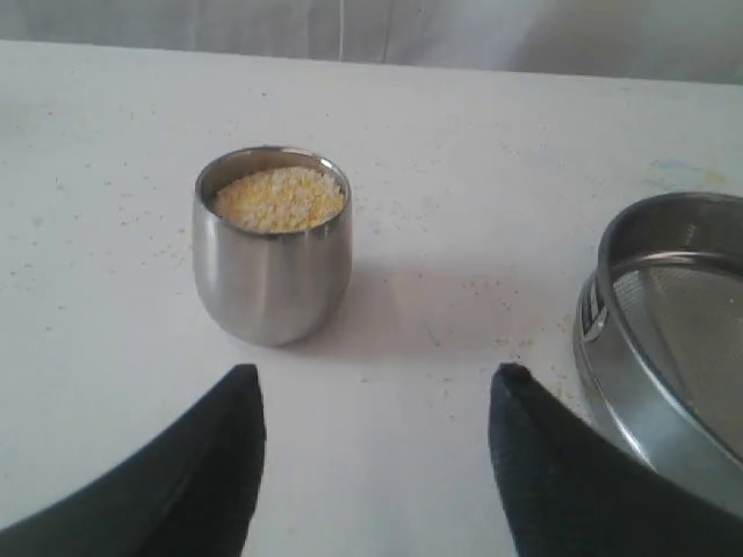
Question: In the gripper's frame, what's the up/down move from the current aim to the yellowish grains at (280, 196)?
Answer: Estimate: 0.5 cm up.

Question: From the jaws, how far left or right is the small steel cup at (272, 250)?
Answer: I'd say 4.1 cm left.

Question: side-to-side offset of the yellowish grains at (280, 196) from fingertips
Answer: Around 4.2 cm left.

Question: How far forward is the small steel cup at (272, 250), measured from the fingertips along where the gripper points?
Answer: Approx. 11.6 cm.

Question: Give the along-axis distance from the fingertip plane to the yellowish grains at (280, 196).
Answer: It's 15.2 cm.

